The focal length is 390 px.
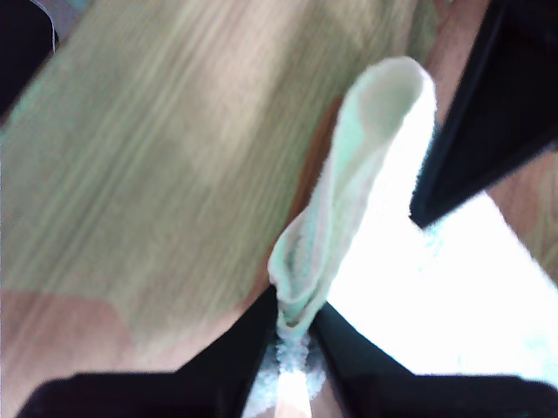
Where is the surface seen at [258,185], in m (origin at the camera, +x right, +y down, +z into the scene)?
(-0.009, -0.009, 0.131)

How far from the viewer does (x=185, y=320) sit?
0.116 meters

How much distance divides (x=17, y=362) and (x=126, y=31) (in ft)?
0.287

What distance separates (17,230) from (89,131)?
1.16 inches

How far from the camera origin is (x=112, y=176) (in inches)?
4.12

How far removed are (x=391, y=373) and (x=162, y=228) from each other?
7.1 cm

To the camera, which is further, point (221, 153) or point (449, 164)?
point (449, 164)

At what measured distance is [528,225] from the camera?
0.245 m

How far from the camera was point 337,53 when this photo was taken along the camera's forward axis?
152 mm

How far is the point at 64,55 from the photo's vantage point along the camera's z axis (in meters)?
0.098

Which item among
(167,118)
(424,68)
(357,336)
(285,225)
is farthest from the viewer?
(424,68)

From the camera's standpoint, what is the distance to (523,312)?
0.222m

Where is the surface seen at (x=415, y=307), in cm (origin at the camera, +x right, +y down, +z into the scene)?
(5.5, 4.1, 16.7)

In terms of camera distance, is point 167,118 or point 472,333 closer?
point 167,118

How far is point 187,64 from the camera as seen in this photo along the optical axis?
11.7cm

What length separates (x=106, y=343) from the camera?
0.104m

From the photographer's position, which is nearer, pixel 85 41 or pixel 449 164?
pixel 85 41

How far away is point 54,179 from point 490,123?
13.9 cm

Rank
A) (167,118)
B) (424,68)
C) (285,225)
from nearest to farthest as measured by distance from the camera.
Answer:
(167,118) → (285,225) → (424,68)

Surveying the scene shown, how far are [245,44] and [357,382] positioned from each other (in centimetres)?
10.6

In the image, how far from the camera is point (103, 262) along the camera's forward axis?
103 mm

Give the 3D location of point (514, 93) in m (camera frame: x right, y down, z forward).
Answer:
(0.079, -0.041, 0.137)

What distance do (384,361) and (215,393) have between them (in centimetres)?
4.2
